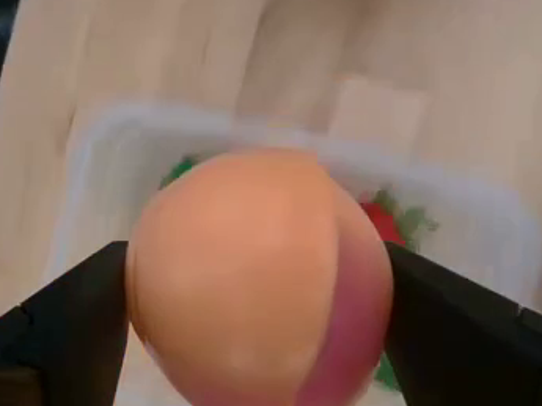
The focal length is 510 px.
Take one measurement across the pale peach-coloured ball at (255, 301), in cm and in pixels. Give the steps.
True size: about 4.4 cm
Edges: (161, 372), (368, 217)
Size in the image = sqrt((368 - 161)^2 + (372 - 217)^2) = 259 px
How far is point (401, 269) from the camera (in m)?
0.09
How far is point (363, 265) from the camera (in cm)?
8.4
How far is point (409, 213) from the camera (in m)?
0.25
